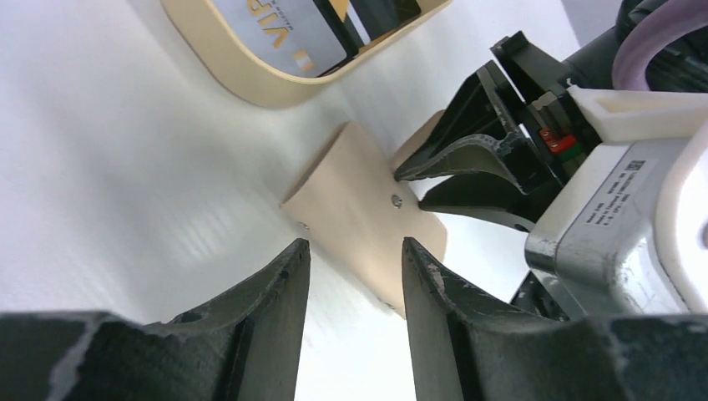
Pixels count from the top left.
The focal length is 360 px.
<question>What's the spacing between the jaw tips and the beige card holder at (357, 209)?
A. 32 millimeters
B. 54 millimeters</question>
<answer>B.</answer>
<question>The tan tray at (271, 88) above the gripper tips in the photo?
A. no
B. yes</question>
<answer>B.</answer>
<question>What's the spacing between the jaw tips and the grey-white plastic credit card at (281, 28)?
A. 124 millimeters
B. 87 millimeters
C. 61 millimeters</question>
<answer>A.</answer>
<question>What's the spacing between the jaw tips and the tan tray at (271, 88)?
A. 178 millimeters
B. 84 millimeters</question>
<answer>B.</answer>
